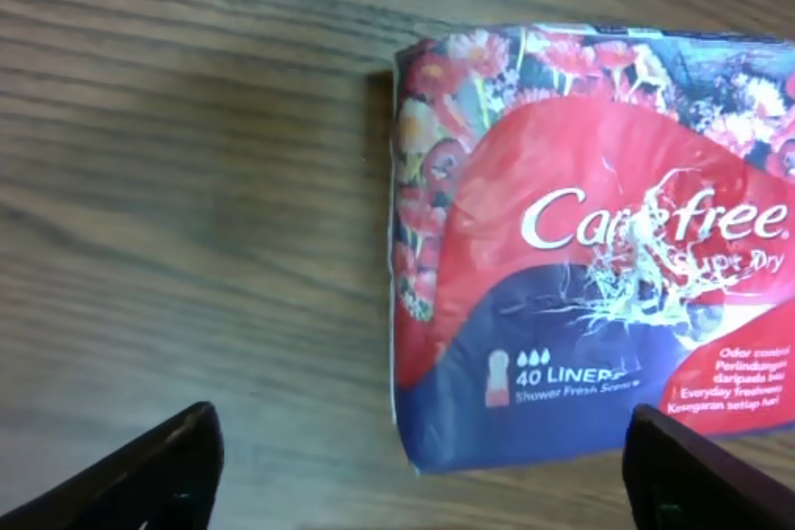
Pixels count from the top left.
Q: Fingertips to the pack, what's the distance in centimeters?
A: 6.4 centimeters
